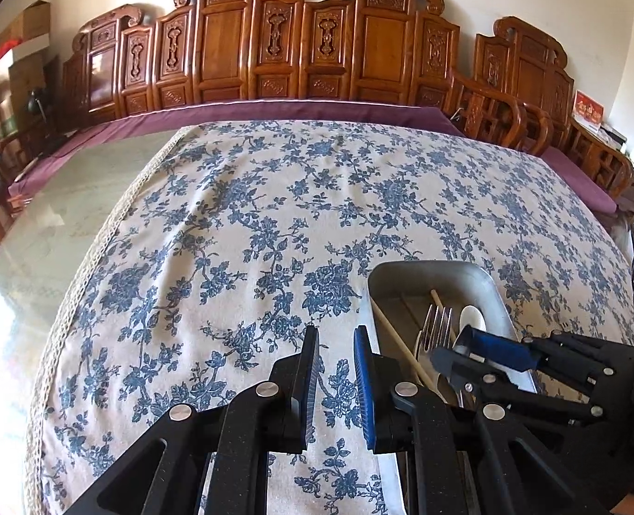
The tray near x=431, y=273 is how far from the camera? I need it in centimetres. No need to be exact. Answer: That's 25 centimetres.
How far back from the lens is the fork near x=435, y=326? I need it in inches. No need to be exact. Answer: Around 9 inches.
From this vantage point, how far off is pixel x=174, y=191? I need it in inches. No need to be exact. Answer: Looks like 15 inches.
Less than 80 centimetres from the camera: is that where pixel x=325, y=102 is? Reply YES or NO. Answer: NO
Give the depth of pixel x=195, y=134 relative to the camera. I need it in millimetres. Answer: It's about 539 millimetres away.
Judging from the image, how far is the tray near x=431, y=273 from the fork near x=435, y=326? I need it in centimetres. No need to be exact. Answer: My estimate is 5 centimetres.
